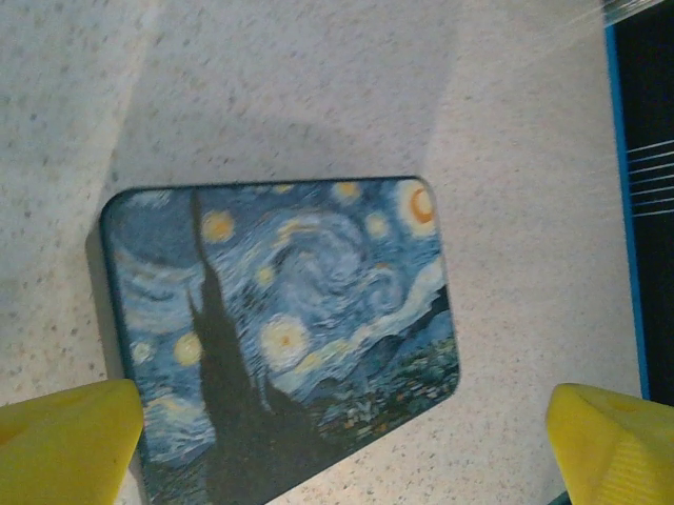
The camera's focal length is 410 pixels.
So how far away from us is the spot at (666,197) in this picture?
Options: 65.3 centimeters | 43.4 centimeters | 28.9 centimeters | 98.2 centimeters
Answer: 65.3 centimeters
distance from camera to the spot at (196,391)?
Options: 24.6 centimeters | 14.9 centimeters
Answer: 14.9 centimeters
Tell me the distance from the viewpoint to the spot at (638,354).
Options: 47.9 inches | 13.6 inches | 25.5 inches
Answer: 25.5 inches
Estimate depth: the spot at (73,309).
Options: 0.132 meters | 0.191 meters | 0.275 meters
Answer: 0.191 meters
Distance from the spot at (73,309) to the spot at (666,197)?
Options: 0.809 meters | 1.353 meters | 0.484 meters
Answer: 0.809 meters
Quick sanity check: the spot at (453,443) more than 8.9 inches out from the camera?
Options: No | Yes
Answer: Yes
